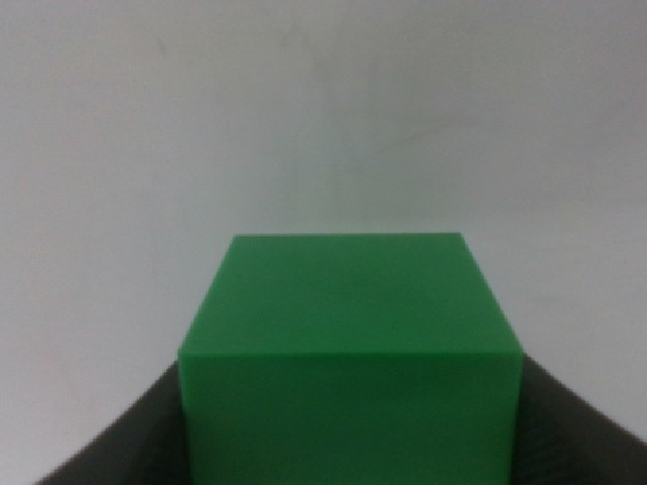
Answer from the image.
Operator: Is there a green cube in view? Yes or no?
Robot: yes
